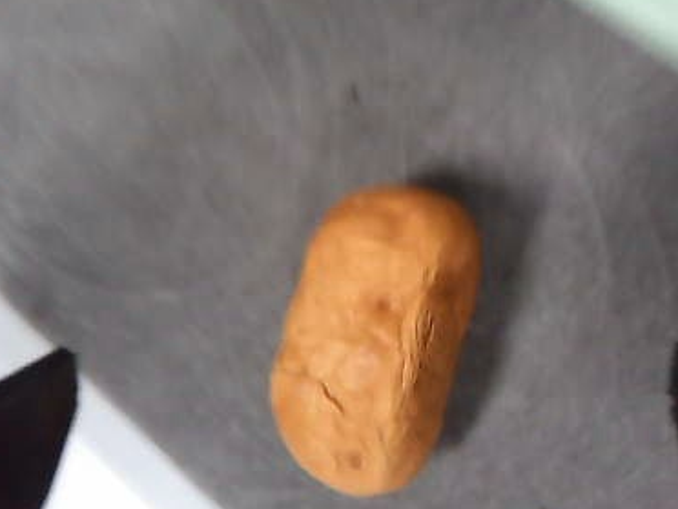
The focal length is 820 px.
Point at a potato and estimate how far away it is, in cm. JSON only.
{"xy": [385, 296], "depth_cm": 22.5}
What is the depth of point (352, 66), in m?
0.282
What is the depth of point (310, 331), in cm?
23.1
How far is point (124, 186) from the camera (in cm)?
30.2
